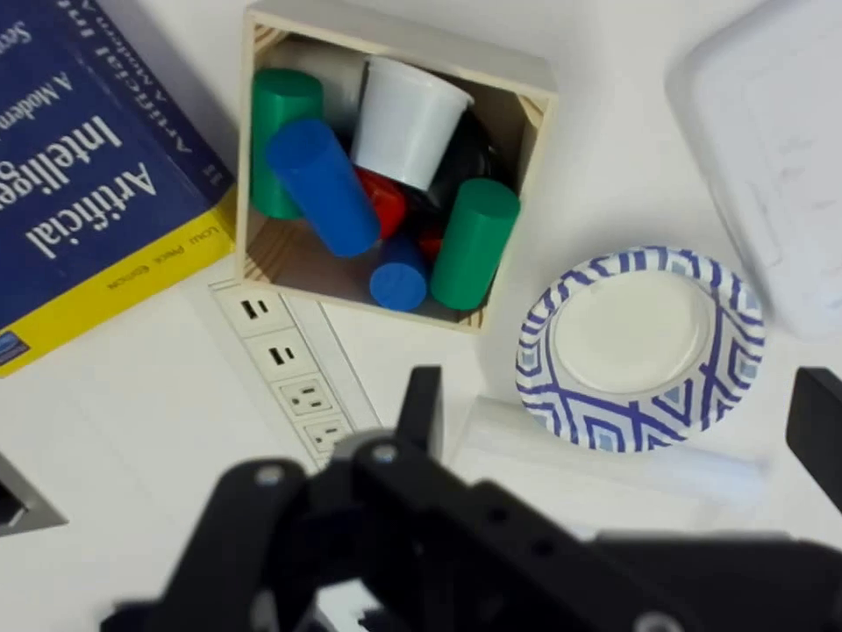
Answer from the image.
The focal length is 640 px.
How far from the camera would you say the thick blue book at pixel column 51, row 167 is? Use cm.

30.9 cm

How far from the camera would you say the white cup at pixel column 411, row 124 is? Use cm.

27.0 cm

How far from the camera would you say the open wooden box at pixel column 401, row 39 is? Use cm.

28.0 cm

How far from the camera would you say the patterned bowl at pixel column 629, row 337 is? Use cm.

41.7 cm

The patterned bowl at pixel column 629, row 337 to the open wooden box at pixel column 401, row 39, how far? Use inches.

9.1 in

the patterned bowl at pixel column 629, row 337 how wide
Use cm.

14.6 cm

